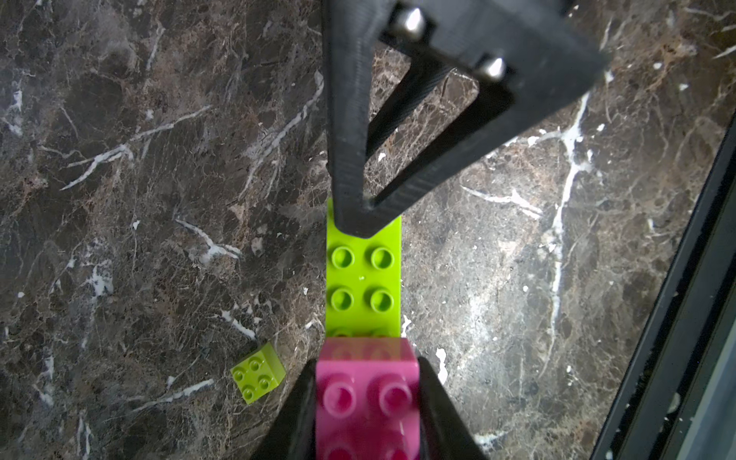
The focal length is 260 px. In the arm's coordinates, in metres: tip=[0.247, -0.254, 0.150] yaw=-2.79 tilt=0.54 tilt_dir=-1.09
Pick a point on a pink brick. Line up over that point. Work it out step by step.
Pink brick: pixel (366, 369)
Spot straight below the gripper: (373, 293)
Gap right in the image ~ 0.003 m
Gap up in the image ~ 0.008 m (as if seen from straight overhead; perspective puts the point's pixel below the landing spot)
Image right, in the arm's axes = (cos(yaw), sin(yaw)) = (cos(-2.79), sin(-2.79)) = (-0.939, -0.344)
Image up, in the arm's axes = (-sin(yaw), cos(yaw)) = (0.344, -0.939)
Move = gap right * image right + gap up * image up = 0.003 * (-0.939, -0.344) + 0.008 * (0.344, -0.939) = (0.000, -0.009) m
New position = tip + move = (0.247, -0.254) + (0.000, -0.009) = (0.247, -0.263) m
Distance to move = sqrt(0.000**2 + (-0.009)**2) = 0.009 m
Already lined up (within 0.02 m)? 0.009 < 0.02, so yes
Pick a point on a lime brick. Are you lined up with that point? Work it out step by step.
Lime brick: pixel (364, 262)
Spot straight below the gripper: (373, 293)
Gap right in the image ~ 0.000 m
Gap up in the image ~ 0.036 m
Image right, in the arm's axes = (cos(yaw), sin(yaw)) = (cos(-2.79), sin(-2.79)) = (-0.939, -0.344)
Image up, in the arm's axes = (-sin(yaw), cos(yaw)) = (0.344, -0.939)
Move = gap right * image right + gap up * image up = 0.000 * (-0.939, -0.344) + 0.036 * (0.344, -0.939) = (0.012, -0.034) m
New position = tip + move = (0.247, -0.254) + (0.012, -0.034) = (0.259, -0.288) m
Distance to move = sqrt(0.012**2 + (-0.034)**2) = 0.036 m
Lined up (within 0.02 m)? 0.036 >= 0.02, so no
